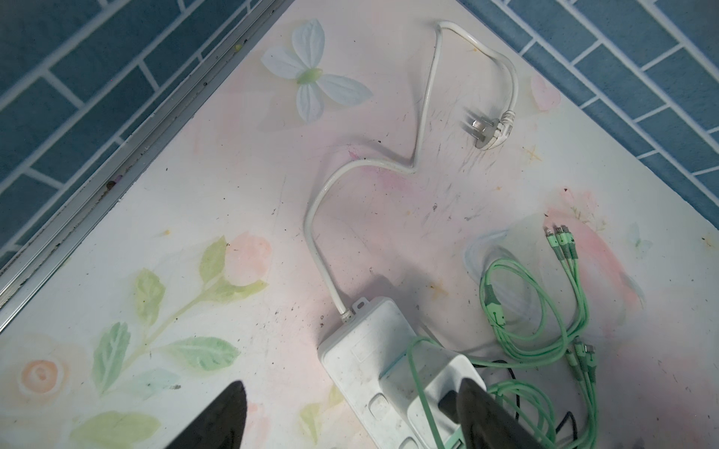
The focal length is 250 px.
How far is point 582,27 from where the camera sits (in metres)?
0.33

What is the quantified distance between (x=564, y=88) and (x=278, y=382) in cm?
54.4

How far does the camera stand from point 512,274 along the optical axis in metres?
0.29

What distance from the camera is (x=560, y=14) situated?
0.33 meters

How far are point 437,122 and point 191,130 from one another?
0.27 m

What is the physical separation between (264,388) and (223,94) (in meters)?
0.26

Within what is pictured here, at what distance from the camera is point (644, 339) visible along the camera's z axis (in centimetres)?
32.4

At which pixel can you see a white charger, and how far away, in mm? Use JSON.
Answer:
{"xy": [439, 388], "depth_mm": 160}

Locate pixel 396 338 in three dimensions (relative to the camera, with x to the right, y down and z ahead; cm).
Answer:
(4.0, 7.5, 21.9)

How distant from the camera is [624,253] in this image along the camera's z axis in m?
0.34

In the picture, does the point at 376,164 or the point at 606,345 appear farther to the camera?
the point at 606,345

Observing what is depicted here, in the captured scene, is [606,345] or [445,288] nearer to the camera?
[445,288]

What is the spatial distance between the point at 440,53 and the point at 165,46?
30.7 cm

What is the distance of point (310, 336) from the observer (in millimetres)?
233

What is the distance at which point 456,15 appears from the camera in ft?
1.10

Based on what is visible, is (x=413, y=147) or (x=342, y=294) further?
(x=413, y=147)

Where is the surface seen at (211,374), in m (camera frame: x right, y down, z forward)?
(-0.116, 0.101, 0.211)

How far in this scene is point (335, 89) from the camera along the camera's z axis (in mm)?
278
